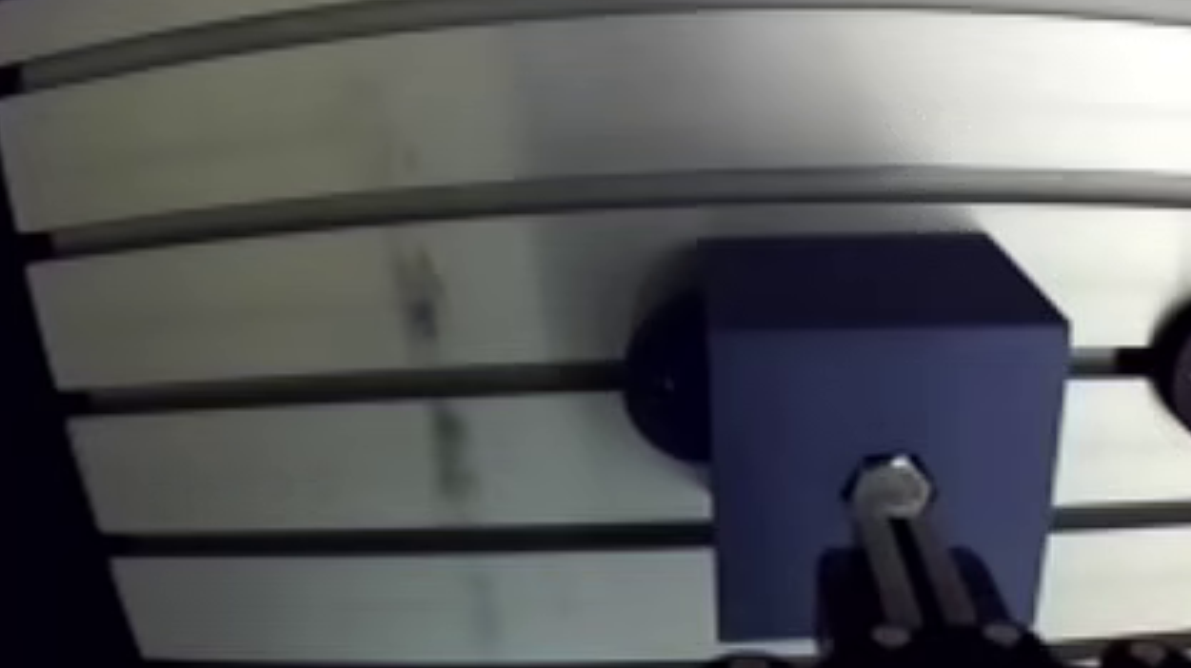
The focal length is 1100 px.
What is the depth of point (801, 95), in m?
0.260
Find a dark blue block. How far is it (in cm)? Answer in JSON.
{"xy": [886, 335], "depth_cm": 21.5}
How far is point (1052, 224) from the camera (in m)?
0.275
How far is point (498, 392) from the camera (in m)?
0.296
